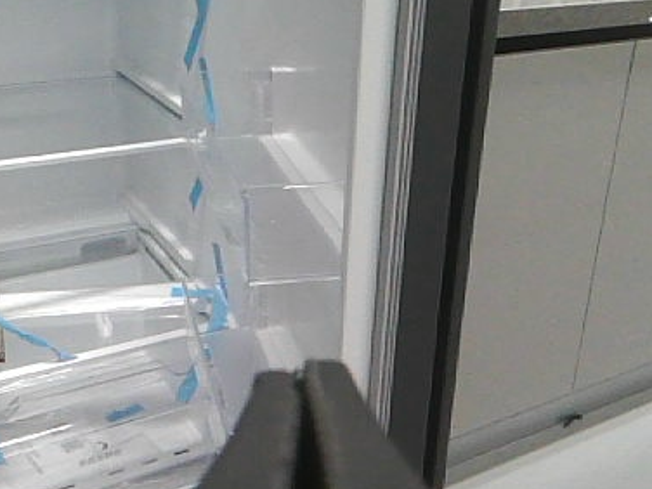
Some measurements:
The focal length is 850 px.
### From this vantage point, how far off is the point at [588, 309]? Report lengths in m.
1.702 m

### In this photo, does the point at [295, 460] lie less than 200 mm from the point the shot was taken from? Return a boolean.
True

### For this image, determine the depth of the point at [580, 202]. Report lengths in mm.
1574 mm

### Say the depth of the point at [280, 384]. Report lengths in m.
0.109 m

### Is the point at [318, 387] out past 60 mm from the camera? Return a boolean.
True

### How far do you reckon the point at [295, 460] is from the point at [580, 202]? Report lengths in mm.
1558 mm

